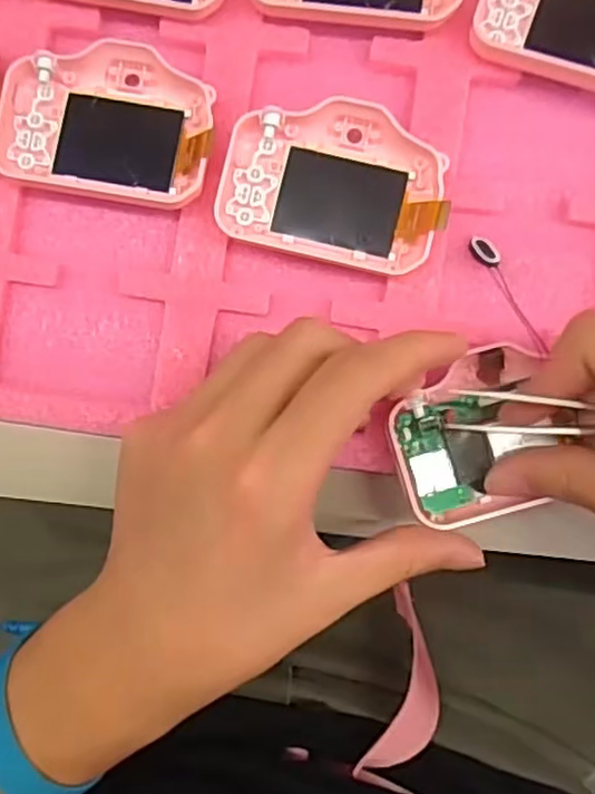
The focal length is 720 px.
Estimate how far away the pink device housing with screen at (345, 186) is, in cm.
28.3
